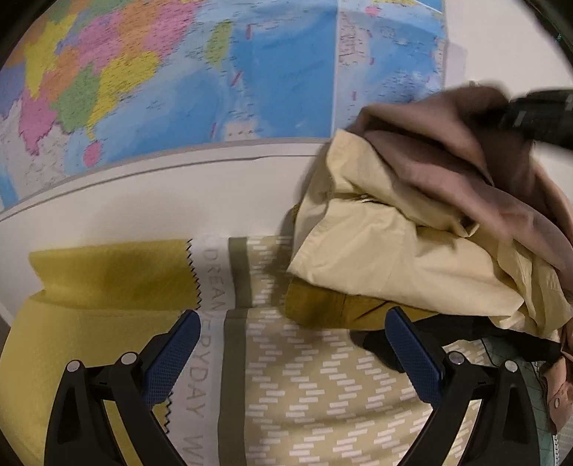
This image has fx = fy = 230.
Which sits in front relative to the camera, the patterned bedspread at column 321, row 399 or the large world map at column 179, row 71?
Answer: patterned bedspread
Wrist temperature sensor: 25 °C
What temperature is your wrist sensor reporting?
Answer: 25 °C
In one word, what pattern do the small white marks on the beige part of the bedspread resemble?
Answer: Bricks
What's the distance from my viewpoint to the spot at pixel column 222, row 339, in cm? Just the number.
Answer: 20.1
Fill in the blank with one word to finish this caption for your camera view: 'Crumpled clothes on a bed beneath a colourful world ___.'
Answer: Map
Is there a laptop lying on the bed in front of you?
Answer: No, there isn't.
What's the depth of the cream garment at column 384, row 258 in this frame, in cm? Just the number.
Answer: 15.7
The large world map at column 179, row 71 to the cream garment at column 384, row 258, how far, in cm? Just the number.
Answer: 26.2
